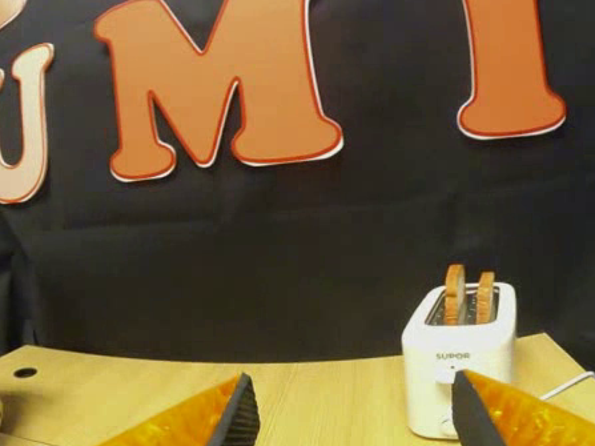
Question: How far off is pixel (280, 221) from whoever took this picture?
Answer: I'd say 590 mm.

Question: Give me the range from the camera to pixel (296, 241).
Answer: I'd estimate 594 mm.

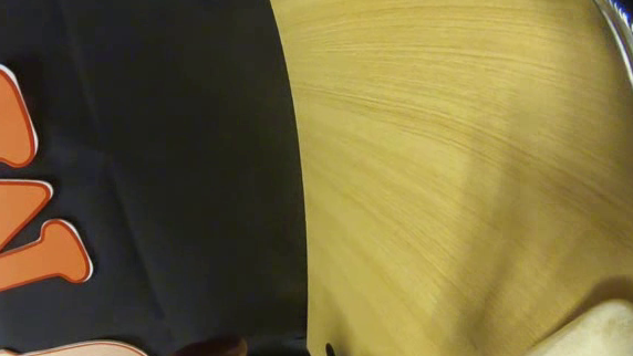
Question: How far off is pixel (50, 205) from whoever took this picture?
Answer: I'd say 374 mm.

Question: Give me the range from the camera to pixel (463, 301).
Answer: I'd estimate 326 mm.

